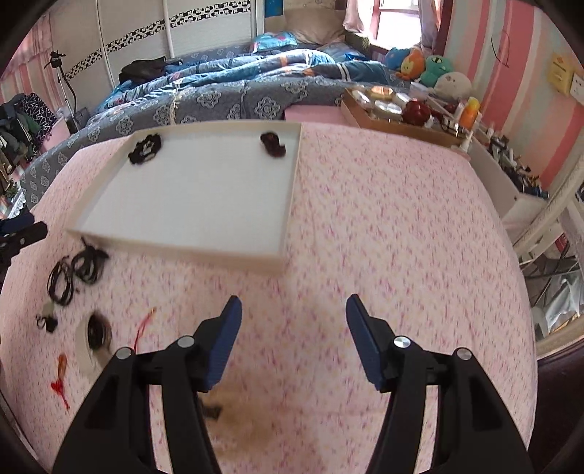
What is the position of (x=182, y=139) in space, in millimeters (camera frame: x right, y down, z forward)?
(-197, -180, 338)

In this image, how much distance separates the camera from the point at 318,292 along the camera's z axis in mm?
201

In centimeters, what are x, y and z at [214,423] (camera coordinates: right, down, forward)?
(-6.5, 15.0, 13.0)

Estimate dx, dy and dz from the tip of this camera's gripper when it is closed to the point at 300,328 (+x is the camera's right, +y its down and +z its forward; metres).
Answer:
(0.006, 0.039, 0.052)

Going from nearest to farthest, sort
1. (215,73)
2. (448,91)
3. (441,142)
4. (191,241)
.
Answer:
1. (191,241)
2. (441,142)
3. (448,91)
4. (215,73)

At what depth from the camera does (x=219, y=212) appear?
0.25 metres

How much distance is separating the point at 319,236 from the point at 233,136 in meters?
0.23

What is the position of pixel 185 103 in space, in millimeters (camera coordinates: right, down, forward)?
(-347, -442, 565)

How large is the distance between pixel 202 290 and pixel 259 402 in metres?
0.12

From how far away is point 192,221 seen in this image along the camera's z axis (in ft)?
0.79

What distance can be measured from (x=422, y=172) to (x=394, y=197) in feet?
0.32

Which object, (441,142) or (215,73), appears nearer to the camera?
(441,142)

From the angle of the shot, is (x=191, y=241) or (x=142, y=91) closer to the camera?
(x=191, y=241)

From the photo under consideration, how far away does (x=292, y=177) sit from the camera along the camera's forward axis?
282mm

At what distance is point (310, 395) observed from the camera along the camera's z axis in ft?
0.49

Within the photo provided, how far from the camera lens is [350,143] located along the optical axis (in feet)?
1.10

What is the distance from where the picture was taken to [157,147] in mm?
319

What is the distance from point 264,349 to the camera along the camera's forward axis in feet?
0.56

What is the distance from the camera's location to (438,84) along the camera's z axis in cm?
61.6

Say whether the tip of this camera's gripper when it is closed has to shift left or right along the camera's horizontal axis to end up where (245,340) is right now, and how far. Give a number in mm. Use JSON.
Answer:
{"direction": "left", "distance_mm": 42}

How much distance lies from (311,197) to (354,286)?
0.394ft

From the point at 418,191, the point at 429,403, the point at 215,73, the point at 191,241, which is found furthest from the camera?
the point at 215,73

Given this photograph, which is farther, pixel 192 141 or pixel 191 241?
pixel 192 141

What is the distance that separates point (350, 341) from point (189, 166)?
307 millimetres

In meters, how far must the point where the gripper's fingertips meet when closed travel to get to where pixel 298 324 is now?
0.07

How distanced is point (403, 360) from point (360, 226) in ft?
0.63

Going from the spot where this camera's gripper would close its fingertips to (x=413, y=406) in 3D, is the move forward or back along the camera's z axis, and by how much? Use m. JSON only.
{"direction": "back", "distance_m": 0.087}
